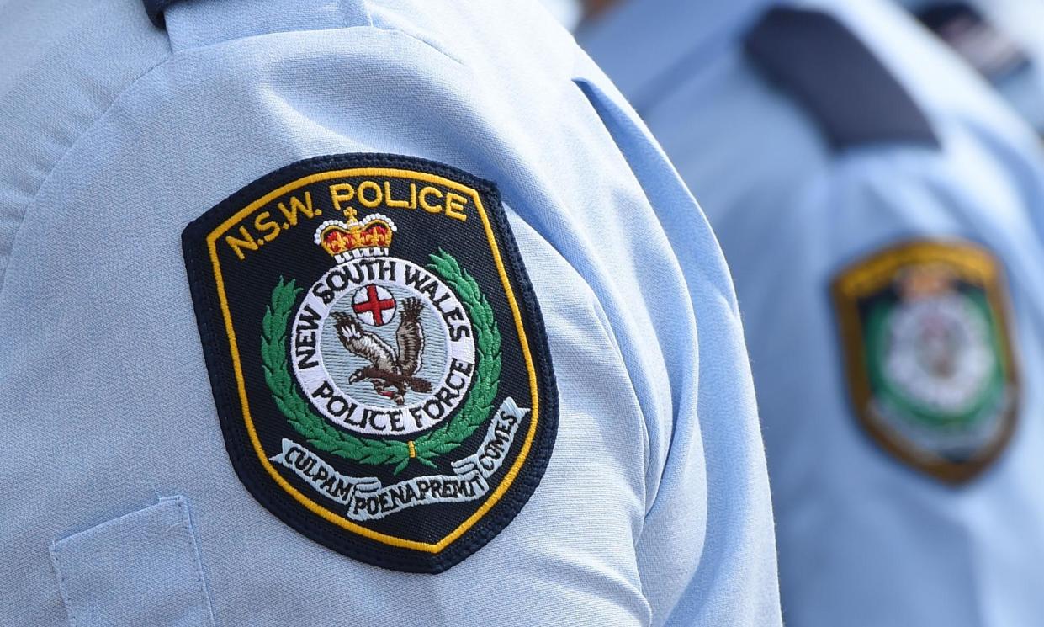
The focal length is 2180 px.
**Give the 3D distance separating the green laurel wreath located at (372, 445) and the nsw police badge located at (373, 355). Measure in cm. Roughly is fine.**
About 2 cm

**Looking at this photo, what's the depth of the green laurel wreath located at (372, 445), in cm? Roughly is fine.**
About 52 cm

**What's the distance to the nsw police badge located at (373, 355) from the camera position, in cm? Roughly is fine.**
About 52 cm

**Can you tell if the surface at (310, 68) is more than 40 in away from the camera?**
No

